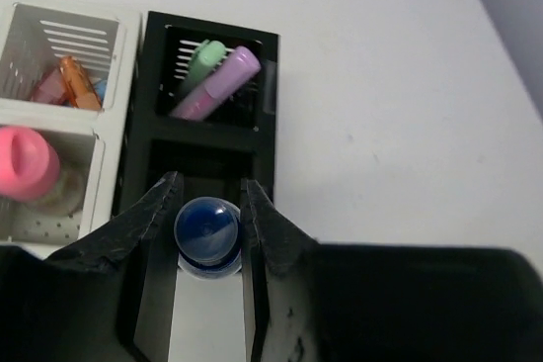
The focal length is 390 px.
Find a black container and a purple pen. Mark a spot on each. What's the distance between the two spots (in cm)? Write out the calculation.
Black container: at (225, 148), depth ≈ 27.8 cm
Purple pen: at (241, 65), depth ≈ 29.4 cm
Offset in the image plane ≈ 6.4 cm
Depth offset = 29.4 − 27.8 = 1.6 cm
Straight-line distance = √(offset in the image plane² + depth offset²) = √(6.4² + 1.6²) = 6.6 cm
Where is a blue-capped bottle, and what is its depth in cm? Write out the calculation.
Pixel: (208, 233)
Opposite edges: (207, 197), (207, 278)
Size in the image = 278 − 197 = 81 px
Physical size ≈ 2.6 cm
Depth = focal length × physical size ÷ size in the image = 390 × 2.6 ÷ 81 = 12.5 cm
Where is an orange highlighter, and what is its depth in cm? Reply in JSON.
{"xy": [83, 97], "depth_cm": 33.3}
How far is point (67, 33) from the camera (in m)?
0.306
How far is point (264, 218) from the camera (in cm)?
10.0
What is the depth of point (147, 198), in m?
0.117
